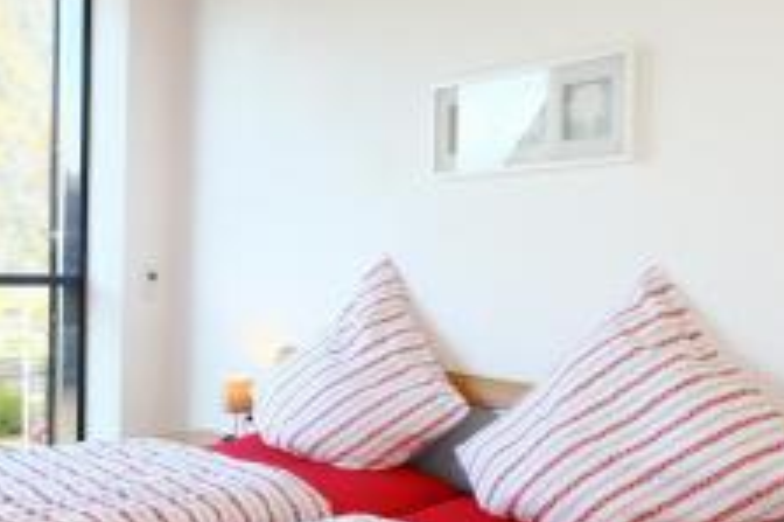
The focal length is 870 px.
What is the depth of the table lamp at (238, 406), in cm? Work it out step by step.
Edge pixels: (238, 375), (238, 436)
Actual size ≈ 23.6 cm
Size in the image = 436 − 375 = 61 px
Depth = focal length × actual size ÷ size in the image = 870 × 23.6 ÷ 61 = 336.6 cm
